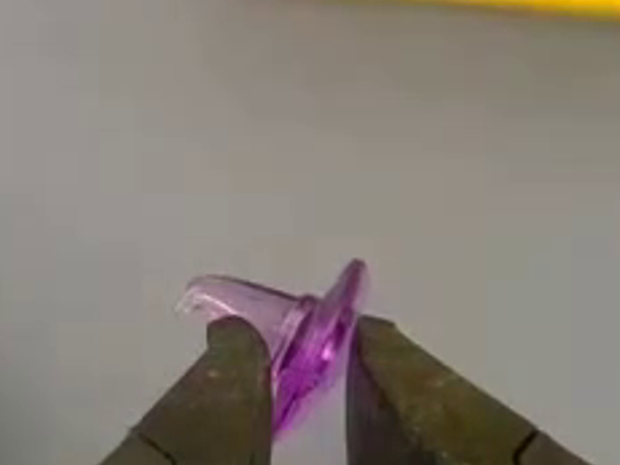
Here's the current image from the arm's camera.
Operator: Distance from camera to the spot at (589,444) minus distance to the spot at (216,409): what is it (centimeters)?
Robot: 9.1
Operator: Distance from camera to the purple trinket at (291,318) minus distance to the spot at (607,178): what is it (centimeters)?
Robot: -8.5
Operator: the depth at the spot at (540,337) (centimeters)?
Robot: 17.9
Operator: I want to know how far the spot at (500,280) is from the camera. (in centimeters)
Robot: 18.4
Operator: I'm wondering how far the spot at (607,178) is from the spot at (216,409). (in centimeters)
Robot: 14.0
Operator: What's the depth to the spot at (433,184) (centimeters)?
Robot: 19.4
